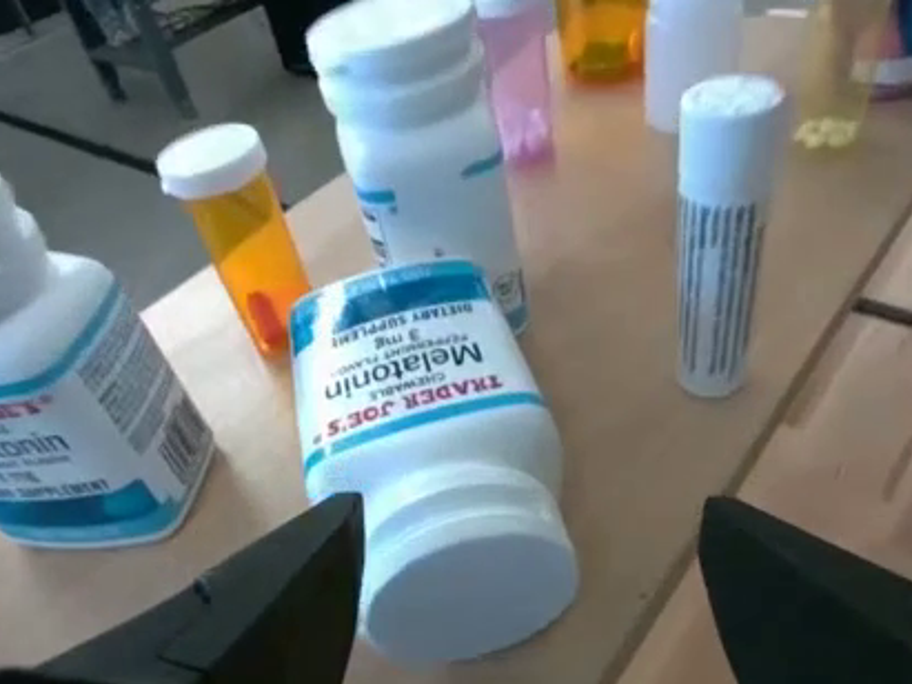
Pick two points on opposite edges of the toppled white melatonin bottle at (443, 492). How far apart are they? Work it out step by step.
True size ≈ 8.4 cm
Endpoints: (362, 275), (502, 647)
Size in pixels = √((502 − 362)² + (647 − 275)²) = 397 px
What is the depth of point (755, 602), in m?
0.090
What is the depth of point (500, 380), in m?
0.144
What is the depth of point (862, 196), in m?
0.221
